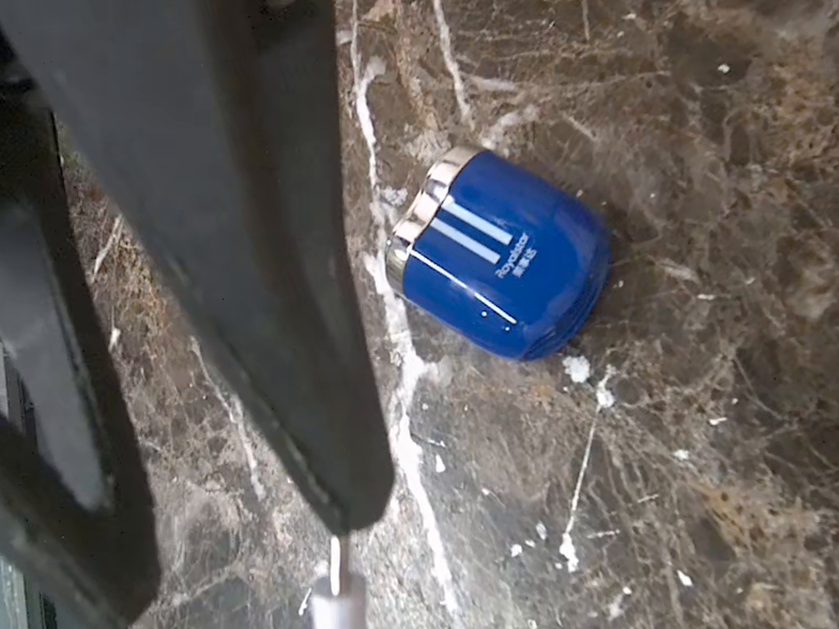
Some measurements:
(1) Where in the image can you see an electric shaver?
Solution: 506,258
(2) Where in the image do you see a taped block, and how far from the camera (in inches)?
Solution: Taped block not found
